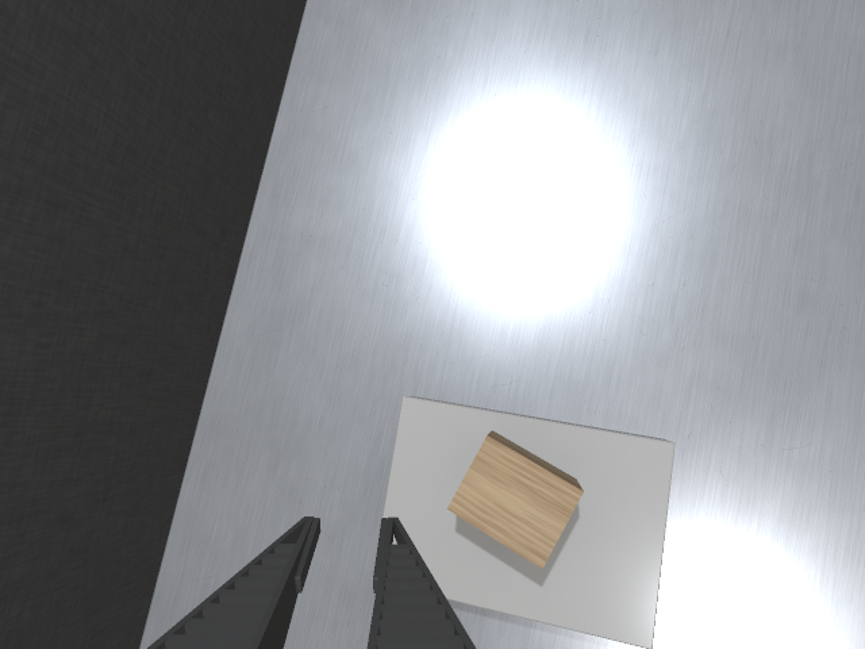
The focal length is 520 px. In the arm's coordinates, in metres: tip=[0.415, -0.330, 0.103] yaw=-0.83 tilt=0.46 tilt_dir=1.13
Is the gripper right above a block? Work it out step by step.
Block: pixel (516, 498)
Spot straight below the gripper: (431, 465)
Offset right in the picture ≈ 0.046 m
Offset up in the picture ≈ -0.009 m
Picture right, in the arm's axes = (cos(yaw), sin(yaw)) = (cos(-0.83), sin(-0.83)) = (0.675, -0.738)
Picture up, in the arm's axes = (-sin(yaw), cos(yaw)) = (0.738, 0.675)
Move = offset right × picture right + offset up × picture up = 0.046 × (0.675, -0.738) + (-0.009) × (0.738, 0.675) = (0.024, -0.040) m
Goal = tip + move = (0.415, -0.330) + (0.024, -0.040) = (0.439, -0.370) m
Distance to move = √(0.024² + (-0.040)²) = 0.047 m
Lined up (within 0.02 m)? 0.047 ≥ 0.02, so no
